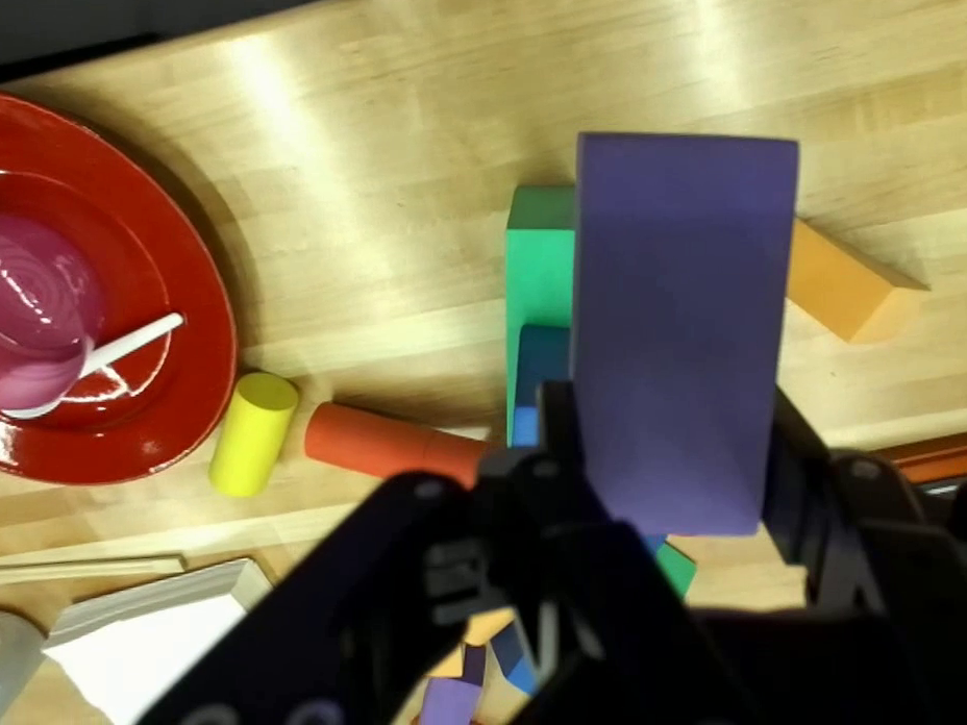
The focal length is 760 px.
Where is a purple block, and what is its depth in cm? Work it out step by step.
Location: (685, 278)
Edges: (677, 534), (688, 137)
Size in the image = sqrt((688 - 677)**2 + (534 - 137)**2) = 397 px
Physical size ~ 7.4 cm
Distance from the camera = focal length * physical size / size in the image = 760 * 7.4 / 397 = 14.2 cm
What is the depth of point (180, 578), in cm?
57.2
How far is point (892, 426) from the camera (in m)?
0.484
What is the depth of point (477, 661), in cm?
56.7
